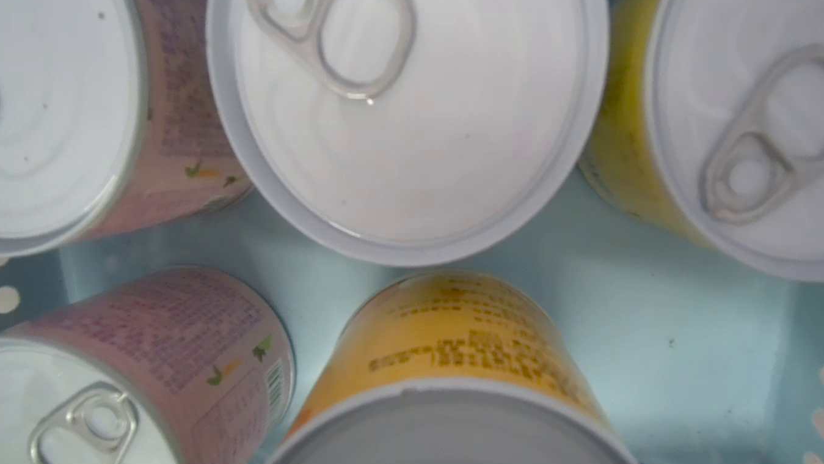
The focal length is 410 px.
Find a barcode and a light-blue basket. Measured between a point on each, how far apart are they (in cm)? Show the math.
Barcode: pixel (277, 370), depth ~ 15.0 cm
Light-blue basket: pixel (704, 345), depth ~ 15.0 cm
Offset in the image plane ~ 15.6 cm
Depth offset = 15.0 - 15.0 = 0.0 cm
Total distance = sqrt(offset in the image plane**2 + depth offset**2) = sqrt(15.6**2 + 0.0**2) = 15.6 cm
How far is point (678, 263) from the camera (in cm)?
14.5
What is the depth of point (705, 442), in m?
0.157
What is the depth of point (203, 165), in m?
0.107
